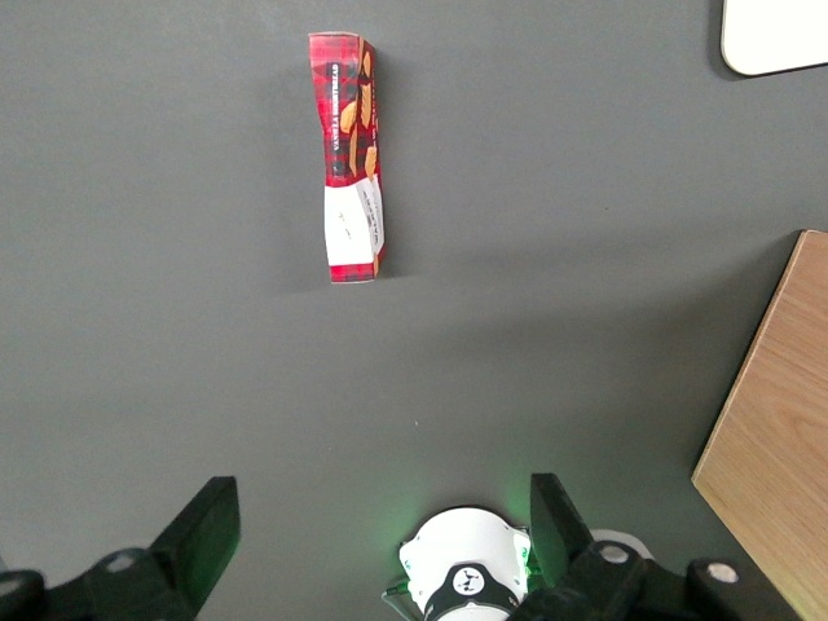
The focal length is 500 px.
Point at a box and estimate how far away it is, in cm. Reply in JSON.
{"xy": [348, 155], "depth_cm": 42.3}
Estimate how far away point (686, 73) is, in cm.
49.7
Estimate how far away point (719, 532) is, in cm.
72.0
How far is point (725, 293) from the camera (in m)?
0.584
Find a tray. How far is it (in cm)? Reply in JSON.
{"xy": [776, 32], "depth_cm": 48.0}
